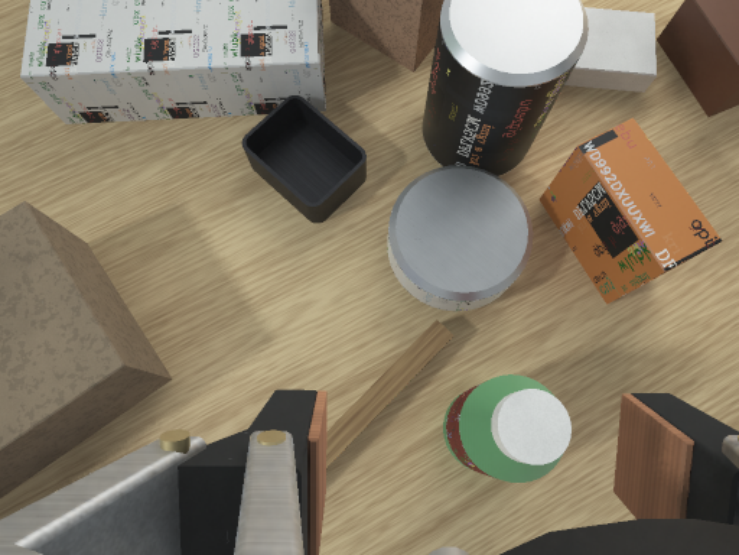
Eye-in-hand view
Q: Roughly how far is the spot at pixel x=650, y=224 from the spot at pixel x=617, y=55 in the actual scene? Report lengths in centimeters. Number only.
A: 15
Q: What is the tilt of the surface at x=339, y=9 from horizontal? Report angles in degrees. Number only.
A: 90
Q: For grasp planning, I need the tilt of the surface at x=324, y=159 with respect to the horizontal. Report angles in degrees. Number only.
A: 0
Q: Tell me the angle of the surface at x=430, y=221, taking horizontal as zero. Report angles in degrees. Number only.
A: 0
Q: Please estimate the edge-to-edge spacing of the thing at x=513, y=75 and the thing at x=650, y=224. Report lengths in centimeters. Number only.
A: 3
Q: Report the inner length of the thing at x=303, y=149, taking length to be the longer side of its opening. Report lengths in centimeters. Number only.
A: 6
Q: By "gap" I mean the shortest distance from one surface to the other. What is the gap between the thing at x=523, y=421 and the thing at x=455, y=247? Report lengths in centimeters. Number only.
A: 5
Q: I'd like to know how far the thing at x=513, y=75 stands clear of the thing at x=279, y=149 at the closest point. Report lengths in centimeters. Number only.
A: 4
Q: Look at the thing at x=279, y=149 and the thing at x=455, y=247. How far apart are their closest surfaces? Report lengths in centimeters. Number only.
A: 3
